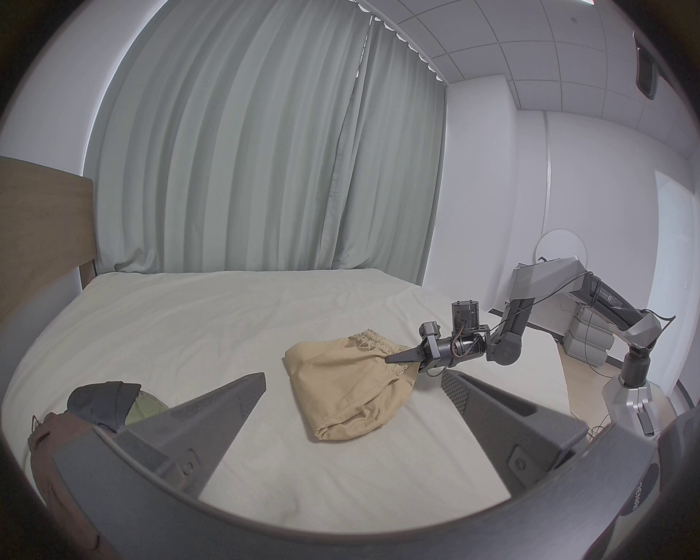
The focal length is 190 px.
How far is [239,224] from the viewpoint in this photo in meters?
0.959

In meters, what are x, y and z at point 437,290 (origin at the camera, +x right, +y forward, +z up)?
(1.013, 2.059, -0.108)

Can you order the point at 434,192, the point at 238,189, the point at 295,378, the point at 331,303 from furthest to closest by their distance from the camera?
the point at 434,192, the point at 238,189, the point at 331,303, the point at 295,378

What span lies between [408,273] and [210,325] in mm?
1906

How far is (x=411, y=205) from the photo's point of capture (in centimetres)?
174.1

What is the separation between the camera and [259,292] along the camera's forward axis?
761mm

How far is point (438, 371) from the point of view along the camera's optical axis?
42.7 centimetres

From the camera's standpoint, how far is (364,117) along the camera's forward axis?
3.753ft

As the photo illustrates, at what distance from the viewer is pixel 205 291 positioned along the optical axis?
0.660 m

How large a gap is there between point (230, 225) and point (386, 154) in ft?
4.328

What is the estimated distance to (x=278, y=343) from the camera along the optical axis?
17.88 inches

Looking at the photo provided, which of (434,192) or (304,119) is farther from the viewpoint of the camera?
(434,192)

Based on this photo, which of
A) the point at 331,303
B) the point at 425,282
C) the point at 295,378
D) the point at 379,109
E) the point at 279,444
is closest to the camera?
the point at 279,444

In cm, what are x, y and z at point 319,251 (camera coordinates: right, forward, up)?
(-21.4, 134.0, 20.9)

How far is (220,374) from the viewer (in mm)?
309

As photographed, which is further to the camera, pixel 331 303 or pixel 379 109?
pixel 379 109

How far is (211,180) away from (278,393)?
103.1cm

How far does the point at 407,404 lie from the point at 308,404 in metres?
0.195

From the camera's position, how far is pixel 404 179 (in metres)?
1.618

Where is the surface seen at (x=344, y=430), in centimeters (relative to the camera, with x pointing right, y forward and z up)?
(-0.7, 23.4, -21.9)

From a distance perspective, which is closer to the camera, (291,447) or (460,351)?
(291,447)

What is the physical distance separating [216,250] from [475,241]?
2222 millimetres

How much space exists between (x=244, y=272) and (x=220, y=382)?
2.751ft
